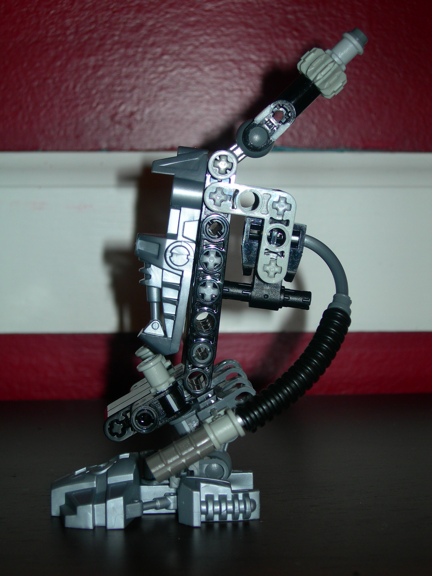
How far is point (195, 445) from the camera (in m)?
0.28
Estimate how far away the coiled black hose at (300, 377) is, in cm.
29.7
